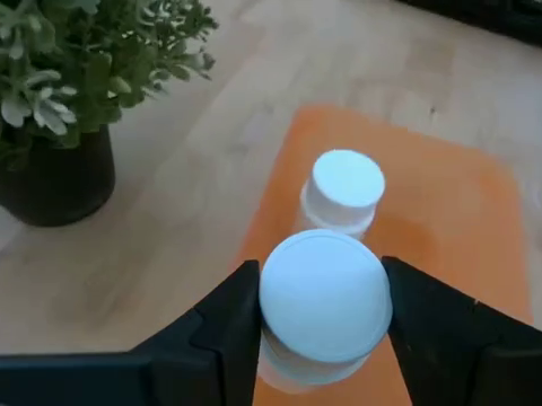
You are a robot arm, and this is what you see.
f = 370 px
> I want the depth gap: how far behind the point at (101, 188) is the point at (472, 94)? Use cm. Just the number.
12.8
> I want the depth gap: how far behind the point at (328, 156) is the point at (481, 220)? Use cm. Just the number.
7.4
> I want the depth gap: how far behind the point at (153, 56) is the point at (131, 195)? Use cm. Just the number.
12.5
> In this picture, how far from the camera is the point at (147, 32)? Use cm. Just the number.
11.8
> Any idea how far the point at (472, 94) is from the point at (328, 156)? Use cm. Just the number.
24.9
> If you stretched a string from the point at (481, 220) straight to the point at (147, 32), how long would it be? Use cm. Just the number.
25.4
